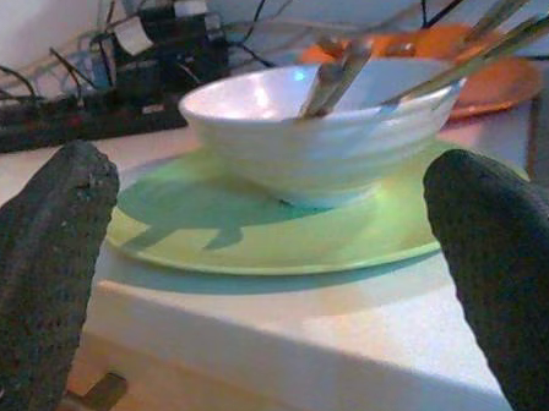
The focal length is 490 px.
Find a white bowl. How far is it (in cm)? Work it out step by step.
Location: (324, 163)
Opposite edges: (207, 145), (441, 125)
Span in the image = √((441 - 207)² + (145 - 125)²) = 235 px
Real span ≈ 12.0 cm
Depth = focal length × real span / span in the image = 490 × 12.0 / 235 = 25.0 cm
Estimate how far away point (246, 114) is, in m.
0.344
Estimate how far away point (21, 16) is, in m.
0.713
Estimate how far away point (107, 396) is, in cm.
27.9
